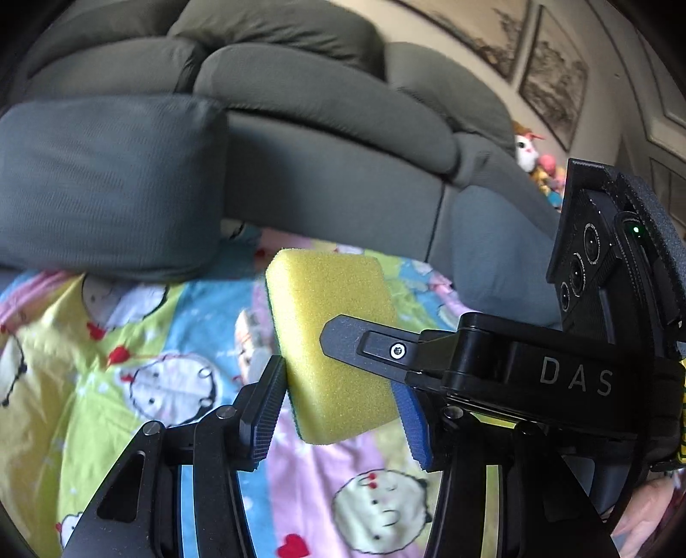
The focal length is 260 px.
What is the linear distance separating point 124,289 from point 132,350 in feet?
0.54

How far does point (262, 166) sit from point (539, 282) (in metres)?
0.89

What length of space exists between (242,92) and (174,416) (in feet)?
1.93

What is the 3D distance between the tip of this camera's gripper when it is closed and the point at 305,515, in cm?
15.5

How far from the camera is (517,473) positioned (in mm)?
45

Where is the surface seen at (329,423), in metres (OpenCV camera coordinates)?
(-0.005, 0.053, 0.099)

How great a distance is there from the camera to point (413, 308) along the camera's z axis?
21.64 inches

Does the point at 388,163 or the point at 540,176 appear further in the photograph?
the point at 540,176

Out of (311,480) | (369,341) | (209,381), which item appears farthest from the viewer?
(209,381)

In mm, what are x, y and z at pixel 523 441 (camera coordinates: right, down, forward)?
(53, 43, 54)

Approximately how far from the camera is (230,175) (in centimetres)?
50.6

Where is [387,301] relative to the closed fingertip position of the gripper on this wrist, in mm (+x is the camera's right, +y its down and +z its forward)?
(25, -30, 5)

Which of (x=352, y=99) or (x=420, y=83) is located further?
(x=420, y=83)

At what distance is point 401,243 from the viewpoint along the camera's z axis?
2.331ft

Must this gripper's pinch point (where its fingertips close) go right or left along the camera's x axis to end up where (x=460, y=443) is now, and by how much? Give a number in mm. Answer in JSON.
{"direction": "right", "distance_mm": 33}

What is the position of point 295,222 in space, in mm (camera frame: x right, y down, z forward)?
(-104, -165, 595)

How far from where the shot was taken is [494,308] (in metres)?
0.64

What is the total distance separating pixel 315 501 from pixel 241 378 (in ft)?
0.51

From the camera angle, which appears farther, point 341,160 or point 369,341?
point 341,160

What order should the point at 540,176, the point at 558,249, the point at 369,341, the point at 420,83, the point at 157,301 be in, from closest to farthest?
the point at 369,341
the point at 558,249
the point at 157,301
the point at 420,83
the point at 540,176

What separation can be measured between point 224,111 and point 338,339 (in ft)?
1.65

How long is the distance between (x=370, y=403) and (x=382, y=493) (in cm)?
16.9

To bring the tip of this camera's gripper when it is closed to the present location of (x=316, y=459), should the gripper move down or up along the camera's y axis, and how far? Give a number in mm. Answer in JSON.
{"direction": "down", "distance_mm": 123}

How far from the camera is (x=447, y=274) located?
779 mm

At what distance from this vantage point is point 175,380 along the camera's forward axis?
236 millimetres

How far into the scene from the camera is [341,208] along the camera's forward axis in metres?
0.62

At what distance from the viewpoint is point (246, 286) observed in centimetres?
42.8
